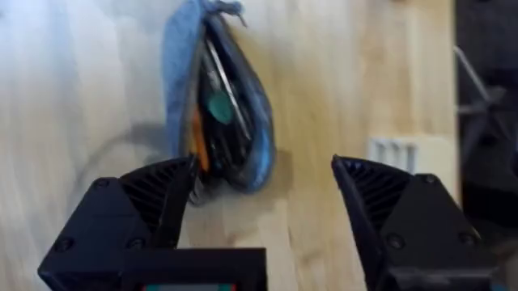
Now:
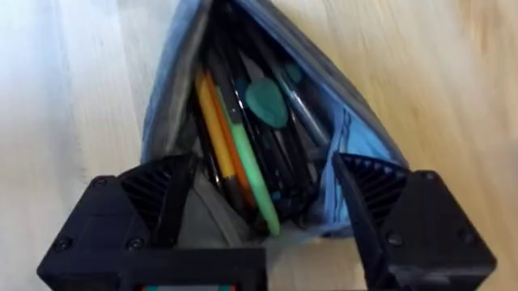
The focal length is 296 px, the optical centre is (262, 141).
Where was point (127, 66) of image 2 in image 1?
[121, 66]
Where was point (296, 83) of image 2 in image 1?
[240, 97]
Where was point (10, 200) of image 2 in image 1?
[37, 155]
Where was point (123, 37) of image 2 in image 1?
[118, 42]
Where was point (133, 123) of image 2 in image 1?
[126, 108]
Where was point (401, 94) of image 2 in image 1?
[308, 103]
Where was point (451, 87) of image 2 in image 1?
[339, 102]
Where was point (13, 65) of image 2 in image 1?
[31, 56]
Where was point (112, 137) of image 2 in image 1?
[110, 116]
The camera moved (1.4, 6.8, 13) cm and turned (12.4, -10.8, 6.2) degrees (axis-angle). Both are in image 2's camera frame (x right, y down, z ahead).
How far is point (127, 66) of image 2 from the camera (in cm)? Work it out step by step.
Same point in image 1: (121, 66)
Lens distortion: small
Corrected for the turn = (121, 66) rotated by (-12.4, 10.8, -6.2) degrees = (184, 146)
Shift in y = 146 - 66 = 80 px
Pixels from centre = 146 - 141 = 5 px
Depth = (focal length · move down - pixels from centre · move ahead) / shift = (296 · 6.8 - 5 · 13) / 80 = (2012.8 - 65) / 80 = 1947.8 / 80 = 24.3 cm
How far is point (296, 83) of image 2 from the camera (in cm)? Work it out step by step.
Same point in image 1: (240, 97)
Lens distortion: small
Corrected for the turn = (240, 97) rotated by (-12.4, 10.8, -6.2) degrees = (295, 161)
Shift in y = 161 - 83 = 78 px
Pixels from centre = 161 - 141 = 20 px
Depth = (focal length · move down - pixels from centre · move ahead) / shift = (296 · 6.8 - 20 · 13) / 78 = (2012.8 - 260) / 78 = 1752.8 / 78 = 22.5 cm
